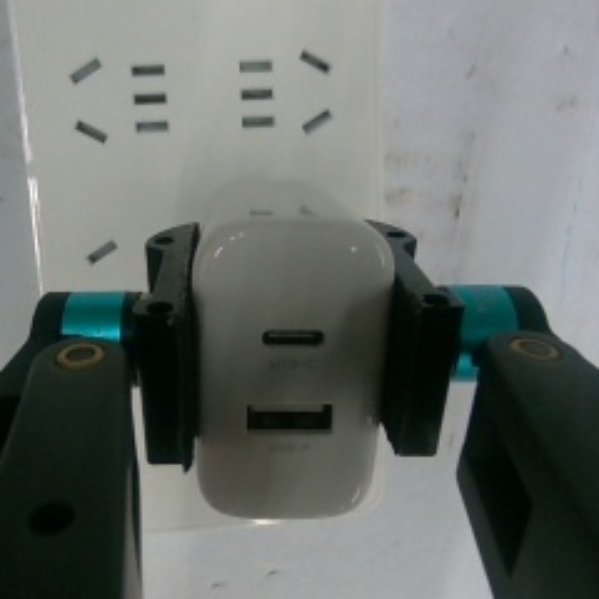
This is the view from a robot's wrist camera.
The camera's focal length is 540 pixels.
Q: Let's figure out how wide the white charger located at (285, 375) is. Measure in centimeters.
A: I'd put it at 3.1cm.
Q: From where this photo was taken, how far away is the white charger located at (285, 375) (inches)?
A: 3.7in from the camera.
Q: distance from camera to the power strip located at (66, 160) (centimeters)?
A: The power strip located at (66, 160) sits about 12.6cm away.
